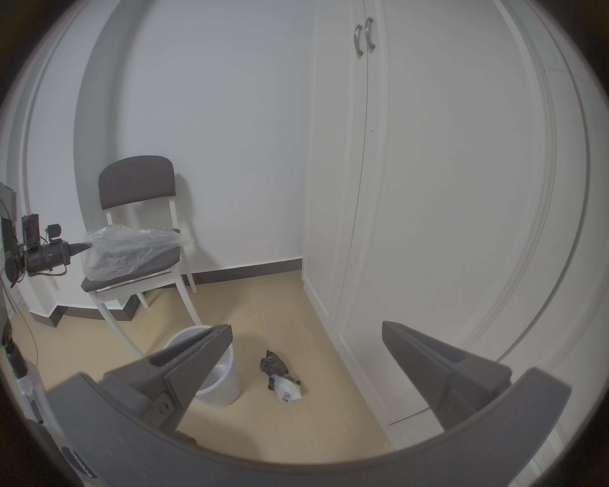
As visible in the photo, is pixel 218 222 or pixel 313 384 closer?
pixel 313 384

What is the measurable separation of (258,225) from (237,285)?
415 mm

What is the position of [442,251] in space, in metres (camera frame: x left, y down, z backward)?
(-0.213, 0.011, -0.205)

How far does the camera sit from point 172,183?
1.976 ft

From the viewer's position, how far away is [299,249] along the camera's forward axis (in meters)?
1.131

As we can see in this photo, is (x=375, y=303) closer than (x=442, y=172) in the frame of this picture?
No

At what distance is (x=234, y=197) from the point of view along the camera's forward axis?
0.836 metres

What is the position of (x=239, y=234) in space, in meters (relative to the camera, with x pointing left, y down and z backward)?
(0.389, -0.057, -0.937)

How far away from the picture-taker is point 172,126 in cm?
55.6

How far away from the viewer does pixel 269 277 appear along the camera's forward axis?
3.607 feet

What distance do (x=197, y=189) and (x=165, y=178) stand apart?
182mm

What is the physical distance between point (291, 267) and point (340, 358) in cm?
69.8

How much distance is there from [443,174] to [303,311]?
0.831m

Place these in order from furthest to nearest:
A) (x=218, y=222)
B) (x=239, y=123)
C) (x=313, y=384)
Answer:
(x=218, y=222), (x=239, y=123), (x=313, y=384)

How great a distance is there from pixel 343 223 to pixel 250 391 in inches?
26.43

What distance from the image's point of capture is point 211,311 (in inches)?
30.60

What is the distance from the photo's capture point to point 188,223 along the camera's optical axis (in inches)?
31.54

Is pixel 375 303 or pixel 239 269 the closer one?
pixel 375 303

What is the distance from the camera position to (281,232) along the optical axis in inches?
40.41

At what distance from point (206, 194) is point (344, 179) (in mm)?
727

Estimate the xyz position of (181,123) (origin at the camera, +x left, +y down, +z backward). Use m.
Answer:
(0.606, -0.596, -0.571)

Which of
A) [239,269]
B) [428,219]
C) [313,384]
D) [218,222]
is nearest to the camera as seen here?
[428,219]

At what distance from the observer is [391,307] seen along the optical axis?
31.7cm
